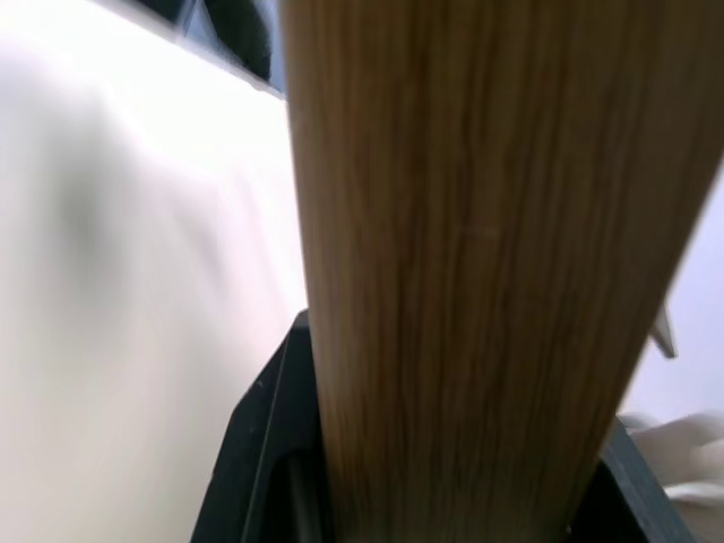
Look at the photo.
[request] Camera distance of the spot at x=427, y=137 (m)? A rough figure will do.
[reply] Approximately 0.04 m.
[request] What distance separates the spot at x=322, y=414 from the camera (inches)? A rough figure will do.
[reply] I'd say 2 in.
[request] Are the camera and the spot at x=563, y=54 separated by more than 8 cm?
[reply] no
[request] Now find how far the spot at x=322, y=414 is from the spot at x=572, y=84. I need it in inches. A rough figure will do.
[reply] About 2 in apart.
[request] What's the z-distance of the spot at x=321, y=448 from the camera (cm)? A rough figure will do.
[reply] It's about 6 cm away.
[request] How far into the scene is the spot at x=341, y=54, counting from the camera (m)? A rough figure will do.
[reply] Close to 0.04 m.
